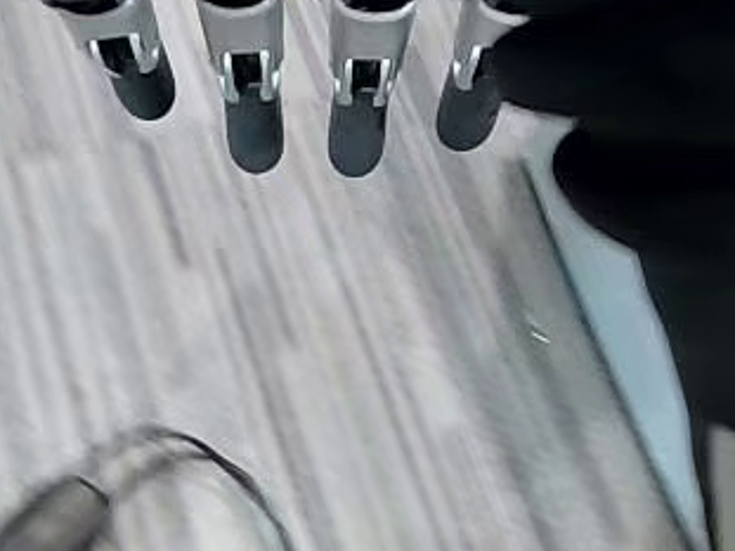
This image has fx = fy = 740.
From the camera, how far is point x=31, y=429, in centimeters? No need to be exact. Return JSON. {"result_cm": 54}
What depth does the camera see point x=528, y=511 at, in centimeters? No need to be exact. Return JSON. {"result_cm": 62}
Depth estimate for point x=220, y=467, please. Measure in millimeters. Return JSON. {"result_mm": 566}
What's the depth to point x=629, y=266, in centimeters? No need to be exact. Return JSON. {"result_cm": 70}
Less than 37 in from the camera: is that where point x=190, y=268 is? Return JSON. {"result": true}
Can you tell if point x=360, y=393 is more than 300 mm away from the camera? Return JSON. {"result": true}
